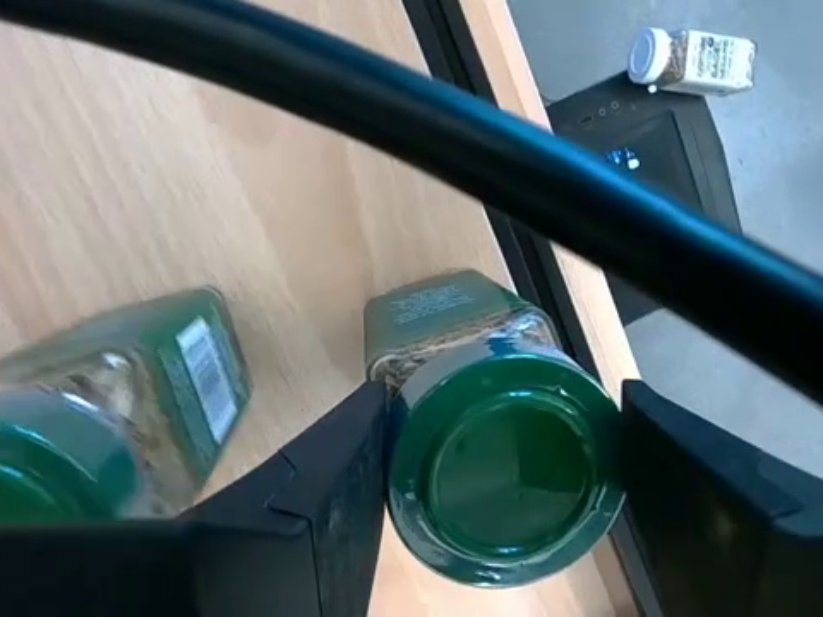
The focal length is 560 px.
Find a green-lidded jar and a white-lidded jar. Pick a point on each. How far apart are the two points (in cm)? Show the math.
Green-lidded jar: at (506, 425), depth ≈ 9.1 cm
White-lidded jar: at (686, 60), depth ≈ 47.6 cm
Gap across the image ≈ 30.7 cm
Depth gap = 47.6 − 9.1 = 38.5 cm
Distance = √(gap across the image² + depth gap²) = √(30.7² + 38.5²) = 49.2 cm
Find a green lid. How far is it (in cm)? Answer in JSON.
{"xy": [7, 456], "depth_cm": 8.3}
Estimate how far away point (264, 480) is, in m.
0.067
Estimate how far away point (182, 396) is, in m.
0.128
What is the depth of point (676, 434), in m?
0.079
